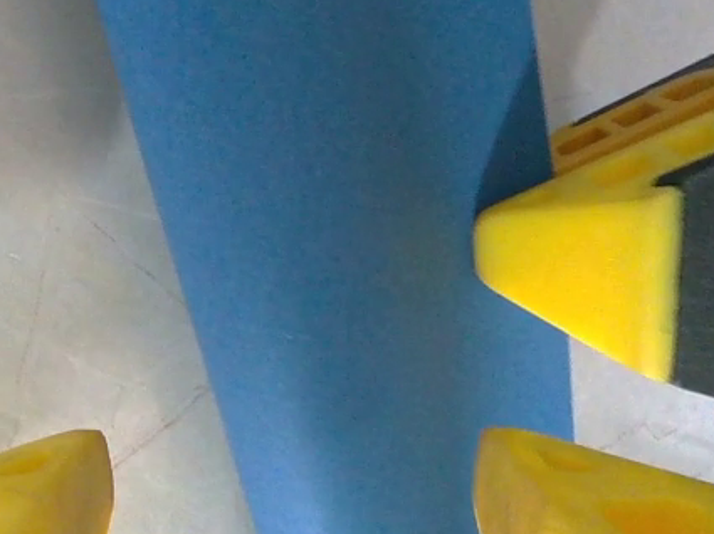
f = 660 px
**If I'm looking through this camera, how far away is the paper at (330, 197)? Round it.**
The distance between the lens and the paper at (330, 197) is 4 inches.

**Estimate the distance between the camera and pixel (251, 289). Round it.**
The camera is separated from pixel (251, 289) by 4 inches.

**what is the distance from camera to pixel (531, 103) minus the distance to pixel (79, 108)
Round it.**
How much farther pixel (531, 103) is than pixel (79, 108) from the camera: 1 inch.

**depth of pixel (664, 477)
Round it.**
Pixel (664, 477) is at a depth of 3 inches.

